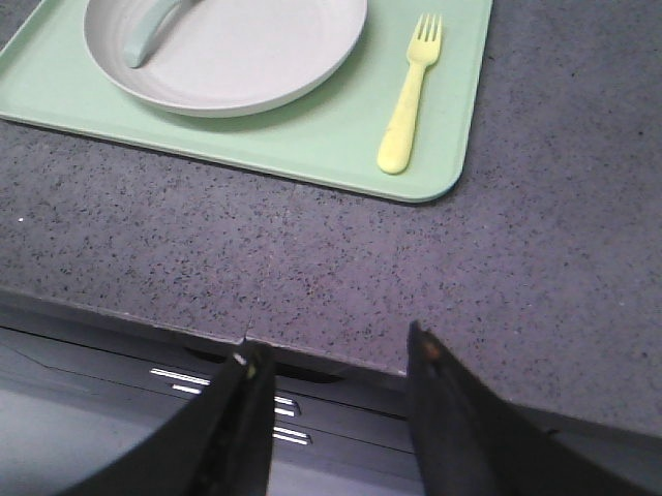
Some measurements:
[request] The surface at (221, 93) from the surface at (632, 247), distance in millimetres? Return JSON.
[reply] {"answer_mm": 309}
[request] For this photo, is the surface at (632, 247) or the surface at (656, 410) closer to the camera? Return JSON.
[reply] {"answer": "surface at (656, 410)"}
[request] Which is further into the scene, the surface at (221, 93) or the surface at (609, 434)? Return JSON.
[reply] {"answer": "surface at (221, 93)"}
[request] How far would I have to move to get from the surface at (656, 410) to the surface at (237, 293) in a straight line in millimetres? Return JSON.
[reply] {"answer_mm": 248}
[request] Depth estimate for the surface at (72, 38), please. Answer in millimetres. Return JSON.
[reply] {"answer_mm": 431}
[request] Would the surface at (237, 293) be more than 500 mm from the camera in this shot? Return JSON.
[reply] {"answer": false}
[request] depth of the surface at (72, 417)
Answer in millimetres. Return JSON.
[reply] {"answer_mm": 1129}
[request] Can you estimate how far the surface at (72, 38) is from the surface at (72, 417) in millimetres? Return JSON.
[reply] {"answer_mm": 962}
